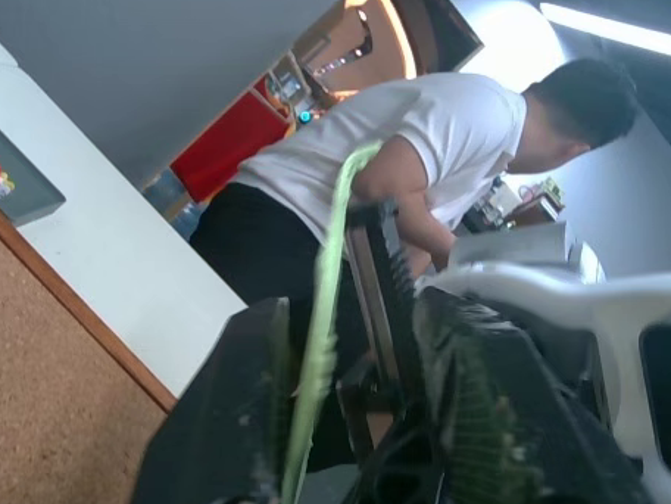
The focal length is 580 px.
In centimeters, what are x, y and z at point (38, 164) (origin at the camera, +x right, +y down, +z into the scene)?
(-24.4, -7.2, 46.4)

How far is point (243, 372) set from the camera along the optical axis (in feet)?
0.228

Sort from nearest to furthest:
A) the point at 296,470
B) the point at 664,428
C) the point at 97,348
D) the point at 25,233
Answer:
the point at 296,470 < the point at 664,428 < the point at 97,348 < the point at 25,233

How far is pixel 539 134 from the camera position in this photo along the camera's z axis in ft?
3.512

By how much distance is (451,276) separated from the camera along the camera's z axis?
0.169 meters

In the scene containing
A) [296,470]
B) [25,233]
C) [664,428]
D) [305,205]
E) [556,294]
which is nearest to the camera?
[296,470]

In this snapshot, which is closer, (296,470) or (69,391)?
(296,470)

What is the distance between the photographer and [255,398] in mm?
65

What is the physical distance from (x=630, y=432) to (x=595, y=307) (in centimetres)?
2.8

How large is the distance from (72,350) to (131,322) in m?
0.107

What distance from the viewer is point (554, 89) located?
106.1cm

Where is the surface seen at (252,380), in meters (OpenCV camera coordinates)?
(-0.010, 0.015, 0.068)

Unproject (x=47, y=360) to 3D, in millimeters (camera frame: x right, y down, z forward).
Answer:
(-138, 52, 269)

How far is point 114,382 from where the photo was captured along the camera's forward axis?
302 mm

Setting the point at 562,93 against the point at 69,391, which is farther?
the point at 562,93

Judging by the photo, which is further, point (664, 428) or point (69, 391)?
point (69, 391)

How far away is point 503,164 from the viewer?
1.050m

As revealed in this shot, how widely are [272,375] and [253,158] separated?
36.25 inches

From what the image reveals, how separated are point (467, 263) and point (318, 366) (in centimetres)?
10.2

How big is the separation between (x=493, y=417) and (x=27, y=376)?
0.243m

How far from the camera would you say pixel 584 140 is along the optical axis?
107.1 centimetres

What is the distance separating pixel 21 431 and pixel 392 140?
81.4cm

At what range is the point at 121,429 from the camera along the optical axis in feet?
0.914
